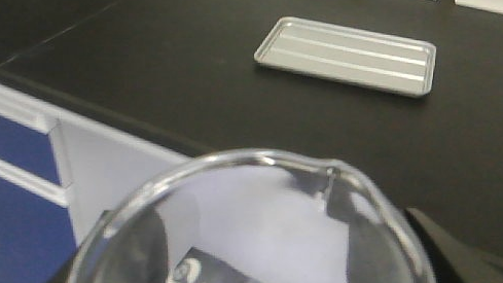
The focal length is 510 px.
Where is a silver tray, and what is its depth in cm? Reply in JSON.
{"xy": [385, 62], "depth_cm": 70.6}
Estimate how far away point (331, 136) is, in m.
0.581
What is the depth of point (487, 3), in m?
0.864
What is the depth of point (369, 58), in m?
0.715
